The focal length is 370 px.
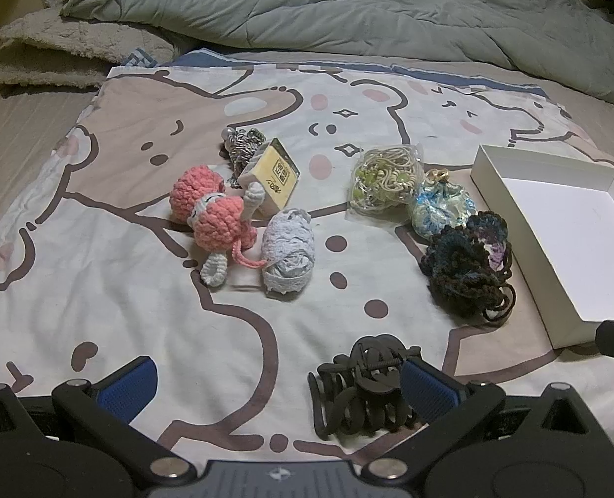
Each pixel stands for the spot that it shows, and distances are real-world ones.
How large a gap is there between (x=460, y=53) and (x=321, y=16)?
1.192 feet

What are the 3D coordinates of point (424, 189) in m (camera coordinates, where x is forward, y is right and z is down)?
(0.398, 0.132, -0.067)

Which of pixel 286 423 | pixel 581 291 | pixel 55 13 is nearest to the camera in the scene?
pixel 286 423

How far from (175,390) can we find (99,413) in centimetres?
19.3

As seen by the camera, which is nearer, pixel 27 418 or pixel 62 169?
pixel 27 418

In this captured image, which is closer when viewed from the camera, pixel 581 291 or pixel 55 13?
pixel 581 291

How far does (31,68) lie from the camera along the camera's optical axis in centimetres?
56.5

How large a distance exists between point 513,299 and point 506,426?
24.7cm

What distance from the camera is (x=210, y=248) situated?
317 millimetres

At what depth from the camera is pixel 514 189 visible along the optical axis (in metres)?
0.447

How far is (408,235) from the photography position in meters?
0.374

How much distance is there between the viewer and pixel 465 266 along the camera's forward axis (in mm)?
296

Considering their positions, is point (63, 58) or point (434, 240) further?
point (63, 58)

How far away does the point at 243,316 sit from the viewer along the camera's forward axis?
299mm

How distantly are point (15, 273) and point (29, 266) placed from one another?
18 millimetres

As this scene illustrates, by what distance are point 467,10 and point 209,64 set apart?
0.694 m

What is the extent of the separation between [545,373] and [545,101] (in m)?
0.678

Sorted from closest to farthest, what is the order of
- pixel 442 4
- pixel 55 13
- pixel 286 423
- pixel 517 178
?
pixel 286 423 → pixel 517 178 → pixel 55 13 → pixel 442 4

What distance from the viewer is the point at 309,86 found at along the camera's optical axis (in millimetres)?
577

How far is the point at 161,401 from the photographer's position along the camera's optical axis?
0.240 metres

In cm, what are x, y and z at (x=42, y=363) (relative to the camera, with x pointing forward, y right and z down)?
(23.4, -21.5, 9.1)

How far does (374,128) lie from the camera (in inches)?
20.16

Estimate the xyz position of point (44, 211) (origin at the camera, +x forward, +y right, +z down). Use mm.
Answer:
(355, -307, -51)
